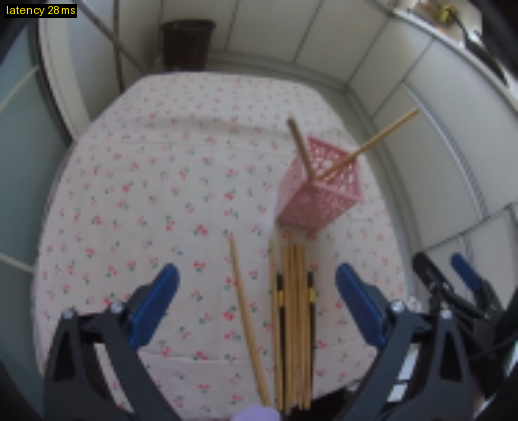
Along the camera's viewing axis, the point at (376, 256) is 11.7 in out.
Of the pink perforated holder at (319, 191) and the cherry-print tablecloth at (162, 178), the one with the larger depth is the cherry-print tablecloth.
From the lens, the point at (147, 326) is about 2.6 in away.
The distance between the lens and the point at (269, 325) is 8.5 in.
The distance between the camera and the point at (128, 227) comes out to 8.6 in.
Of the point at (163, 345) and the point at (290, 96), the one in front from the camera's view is the point at (163, 345).
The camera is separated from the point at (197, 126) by 12.4 in.
